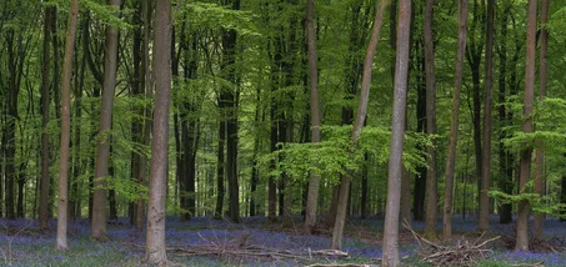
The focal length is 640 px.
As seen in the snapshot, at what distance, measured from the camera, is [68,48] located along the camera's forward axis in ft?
59.4

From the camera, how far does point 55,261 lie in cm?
1518

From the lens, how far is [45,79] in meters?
24.8

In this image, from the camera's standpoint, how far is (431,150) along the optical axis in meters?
22.2

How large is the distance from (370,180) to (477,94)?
10.8 meters

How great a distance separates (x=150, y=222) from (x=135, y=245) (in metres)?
3.95

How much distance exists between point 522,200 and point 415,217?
15.6m

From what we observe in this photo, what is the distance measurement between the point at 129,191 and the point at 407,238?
1065 cm

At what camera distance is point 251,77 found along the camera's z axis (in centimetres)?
3112

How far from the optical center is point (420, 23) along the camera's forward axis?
95.7 ft

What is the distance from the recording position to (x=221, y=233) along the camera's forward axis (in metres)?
23.4

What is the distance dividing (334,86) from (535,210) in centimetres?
1326

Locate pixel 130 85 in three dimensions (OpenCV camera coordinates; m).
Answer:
(-8.65, -2.73, 36.74)

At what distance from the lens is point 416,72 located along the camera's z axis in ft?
98.4

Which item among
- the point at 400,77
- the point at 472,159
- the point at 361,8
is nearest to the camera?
the point at 400,77

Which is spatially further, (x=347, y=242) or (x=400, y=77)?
(x=347, y=242)

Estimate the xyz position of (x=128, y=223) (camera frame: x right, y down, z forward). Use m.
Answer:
(-7.89, 4.62, 32.79)

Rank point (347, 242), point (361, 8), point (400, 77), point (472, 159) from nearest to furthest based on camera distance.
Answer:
point (400, 77) → point (347, 242) → point (361, 8) → point (472, 159)

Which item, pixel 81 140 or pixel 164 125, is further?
pixel 81 140

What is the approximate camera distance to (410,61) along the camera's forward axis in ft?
101

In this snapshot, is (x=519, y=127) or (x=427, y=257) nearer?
(x=427, y=257)

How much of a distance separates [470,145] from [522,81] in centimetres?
1296

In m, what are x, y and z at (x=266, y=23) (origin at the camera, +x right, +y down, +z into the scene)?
(-0.74, -5.09, 29.58)
